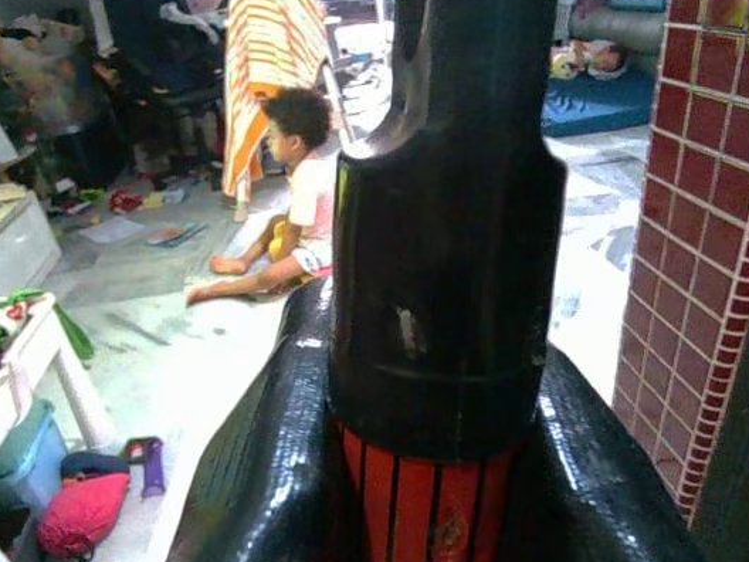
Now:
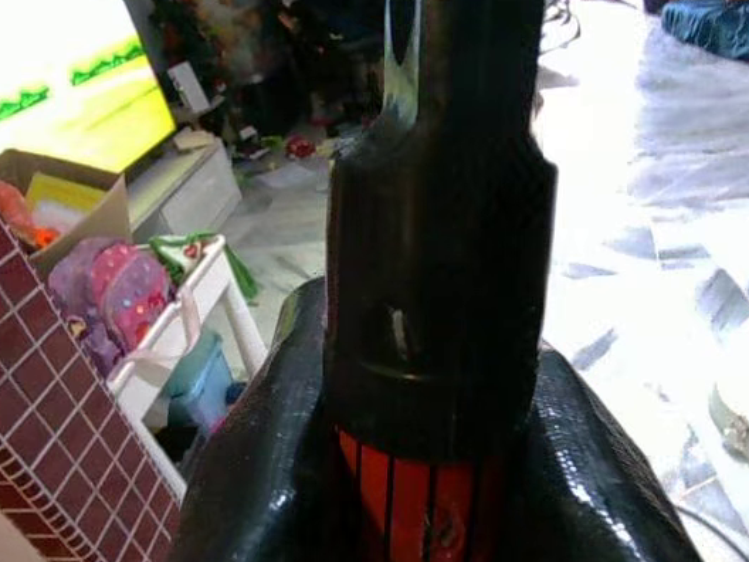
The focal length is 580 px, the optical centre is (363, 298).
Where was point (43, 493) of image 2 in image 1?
out of view
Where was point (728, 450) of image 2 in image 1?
hidden
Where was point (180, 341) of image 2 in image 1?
[9, 412]
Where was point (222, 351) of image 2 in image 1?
[54, 420]
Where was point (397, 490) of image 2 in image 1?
on the gripper
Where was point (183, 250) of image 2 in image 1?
[6, 312]
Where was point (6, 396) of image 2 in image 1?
out of view
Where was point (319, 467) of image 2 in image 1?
on the gripper
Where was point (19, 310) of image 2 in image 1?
out of view
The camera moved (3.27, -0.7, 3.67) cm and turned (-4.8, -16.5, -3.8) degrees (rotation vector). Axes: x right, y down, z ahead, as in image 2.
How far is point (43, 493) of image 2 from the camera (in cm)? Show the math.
Same point in image 1: out of view, so can't triangulate
Depth by eye ≈ 62.4 cm
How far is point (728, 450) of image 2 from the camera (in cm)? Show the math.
Same point in image 1: hidden, so can't triangulate
Depth by eye ≈ 93.5 cm
